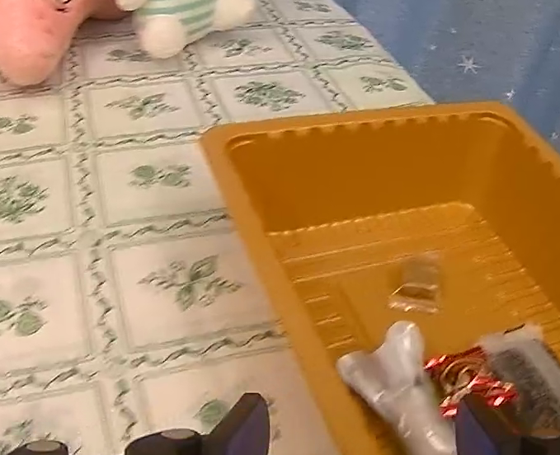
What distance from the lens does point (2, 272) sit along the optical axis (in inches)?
12.55

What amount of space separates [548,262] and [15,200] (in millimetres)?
330

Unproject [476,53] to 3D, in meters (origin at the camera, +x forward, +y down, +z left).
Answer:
(0.835, -0.256, -0.277)

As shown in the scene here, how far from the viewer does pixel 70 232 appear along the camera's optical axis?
34.5 cm

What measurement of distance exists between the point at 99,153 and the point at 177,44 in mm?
134

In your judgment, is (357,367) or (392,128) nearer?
(357,367)

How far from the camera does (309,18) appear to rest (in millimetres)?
599

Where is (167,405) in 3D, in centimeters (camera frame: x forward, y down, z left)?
(27.5, 8.2, 5.4)

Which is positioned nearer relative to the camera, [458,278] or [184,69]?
[458,278]

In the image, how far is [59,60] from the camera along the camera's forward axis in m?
0.455

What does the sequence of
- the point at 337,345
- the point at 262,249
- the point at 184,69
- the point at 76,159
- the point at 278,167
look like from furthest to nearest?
the point at 184,69 > the point at 76,159 > the point at 278,167 > the point at 337,345 > the point at 262,249

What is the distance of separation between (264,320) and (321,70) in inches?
10.68

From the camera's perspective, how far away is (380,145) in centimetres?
36.6

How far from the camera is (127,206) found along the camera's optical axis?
364 millimetres

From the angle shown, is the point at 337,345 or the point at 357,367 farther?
the point at 337,345

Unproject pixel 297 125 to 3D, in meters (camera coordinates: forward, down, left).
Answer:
(0.342, -0.057, -0.009)

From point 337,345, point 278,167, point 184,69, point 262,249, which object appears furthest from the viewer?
point 184,69

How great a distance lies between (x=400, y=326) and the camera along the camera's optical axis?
0.287 m

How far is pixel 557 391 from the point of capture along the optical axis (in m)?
0.272

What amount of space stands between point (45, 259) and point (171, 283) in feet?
0.244

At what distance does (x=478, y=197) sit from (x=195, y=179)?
0.619ft

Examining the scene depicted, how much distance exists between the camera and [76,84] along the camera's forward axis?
460 millimetres

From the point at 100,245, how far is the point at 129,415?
11.0 centimetres
